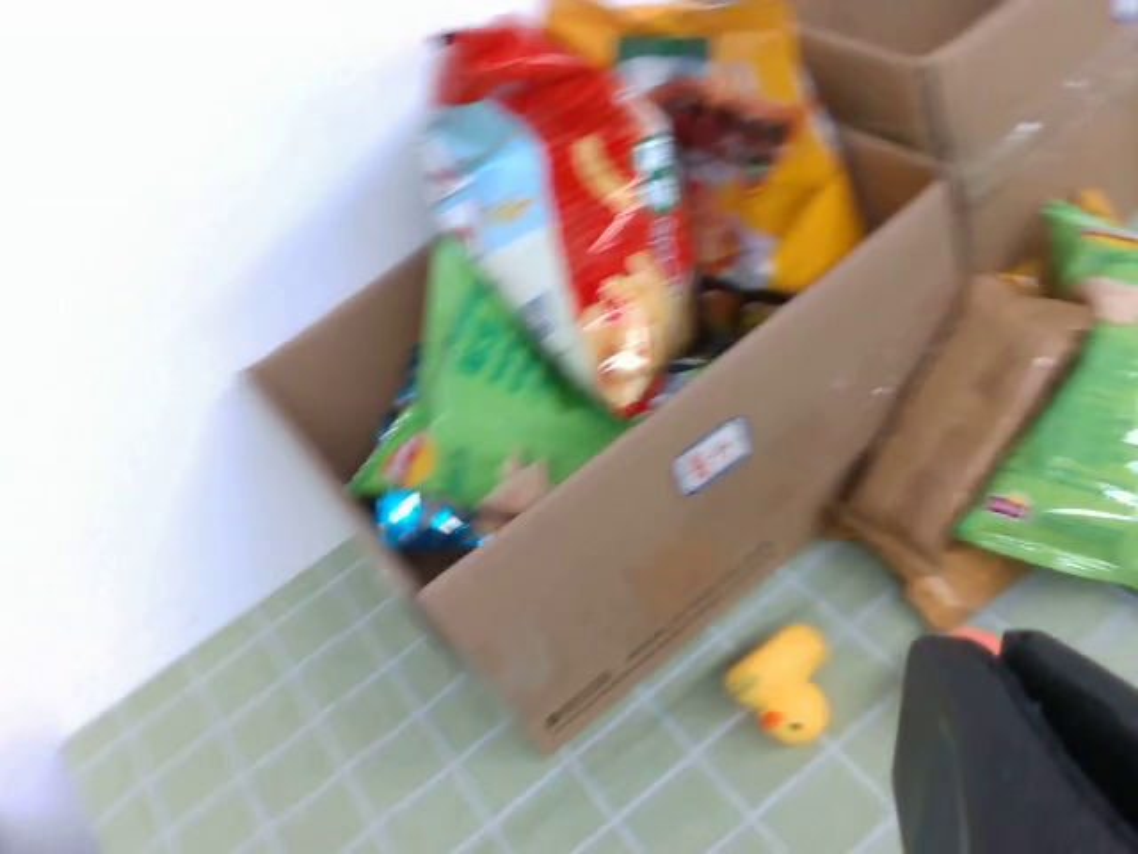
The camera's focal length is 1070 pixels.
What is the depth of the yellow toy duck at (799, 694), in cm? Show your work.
Real size ~ 4.3 cm
Edge pixels: (762, 646), (824, 727)
Size in pixels = sqrt((824 - 762)**2 + (727 - 646)**2) = 102 px
Depth = focal length * real size / size in pixels = 1070 * 4.3 / 102 = 45.1 cm
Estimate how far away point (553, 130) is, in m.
0.441
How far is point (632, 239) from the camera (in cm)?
44.4
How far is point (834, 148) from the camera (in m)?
0.500
